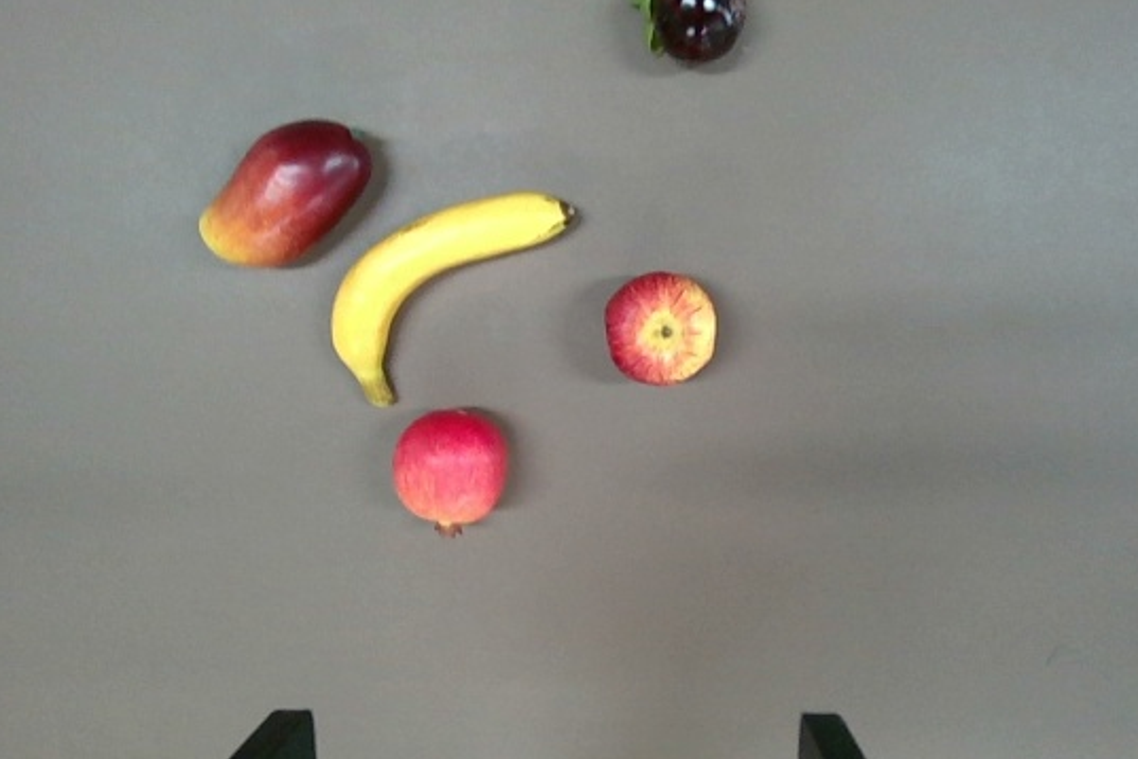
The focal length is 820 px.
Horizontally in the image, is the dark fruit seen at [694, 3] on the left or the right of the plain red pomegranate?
right
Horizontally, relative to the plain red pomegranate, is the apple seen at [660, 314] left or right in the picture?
right
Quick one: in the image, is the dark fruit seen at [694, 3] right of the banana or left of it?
right
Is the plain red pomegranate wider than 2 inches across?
yes
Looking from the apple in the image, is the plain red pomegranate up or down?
down
